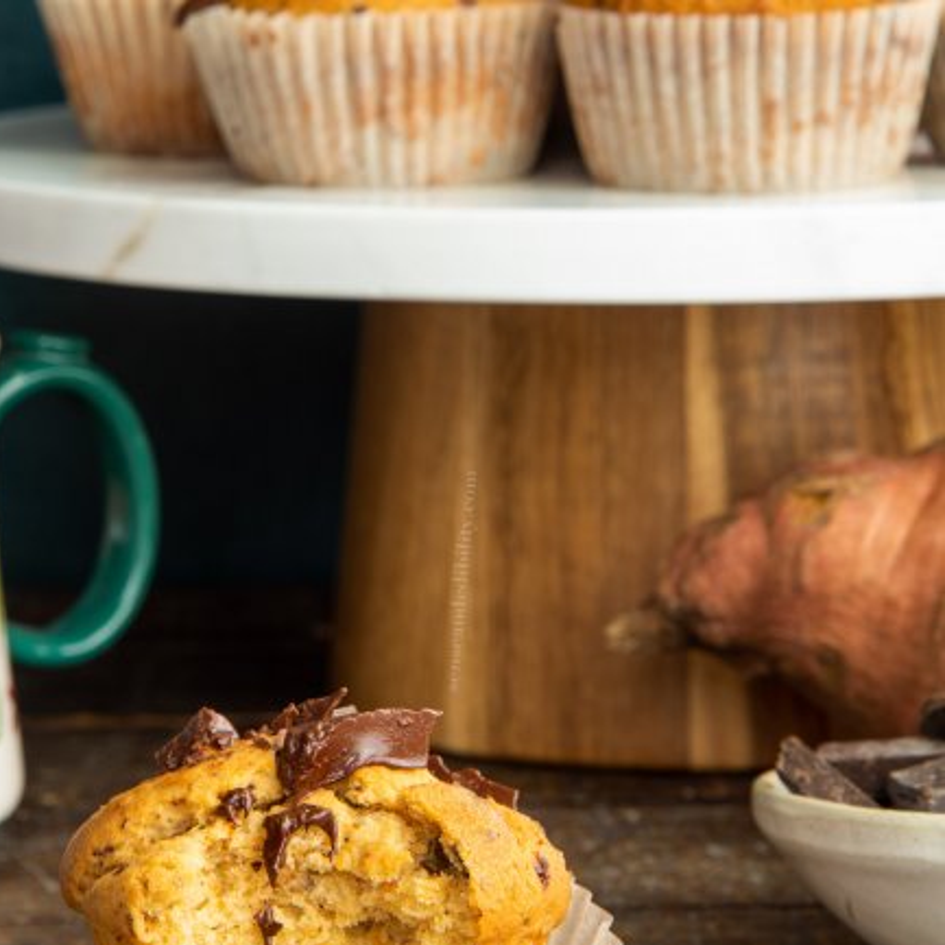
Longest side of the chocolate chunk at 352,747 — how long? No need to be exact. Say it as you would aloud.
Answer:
Two centimetres.
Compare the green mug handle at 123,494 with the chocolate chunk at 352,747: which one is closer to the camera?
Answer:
The chocolate chunk.
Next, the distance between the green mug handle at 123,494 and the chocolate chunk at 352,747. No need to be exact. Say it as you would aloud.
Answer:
Nineteen centimetres.
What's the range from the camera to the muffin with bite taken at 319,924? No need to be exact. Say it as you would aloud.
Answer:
Fifty centimetres.
